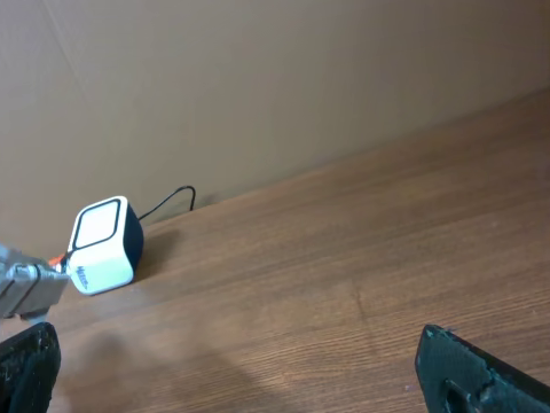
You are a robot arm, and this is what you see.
how far away is the point at (319,349) from the camera in this shot
31.1 centimeters.
how far away is the point at (79,186) from the camera in this shot
61.8 centimeters.
how far away is the point at (262,286) from the camera in this shot
40.3 centimeters.
how far away is the point at (399,380) from the camera in this shot
26.9 centimeters.
how far away is the point at (481,65) from the camera in this shot
58.8 centimeters.
